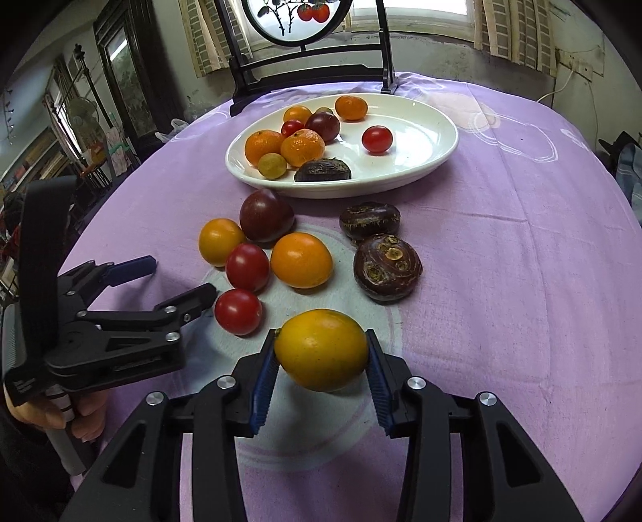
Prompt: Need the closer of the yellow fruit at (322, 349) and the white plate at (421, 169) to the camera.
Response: the yellow fruit

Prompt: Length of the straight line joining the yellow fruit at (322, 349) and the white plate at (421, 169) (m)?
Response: about 0.144 meters

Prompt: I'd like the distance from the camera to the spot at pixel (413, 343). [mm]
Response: about 129 millimeters

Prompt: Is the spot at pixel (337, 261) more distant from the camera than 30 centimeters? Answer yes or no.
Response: no

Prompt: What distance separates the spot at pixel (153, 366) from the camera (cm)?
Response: about 9.9 centimeters

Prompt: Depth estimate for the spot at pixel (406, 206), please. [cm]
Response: about 18.9 centimeters

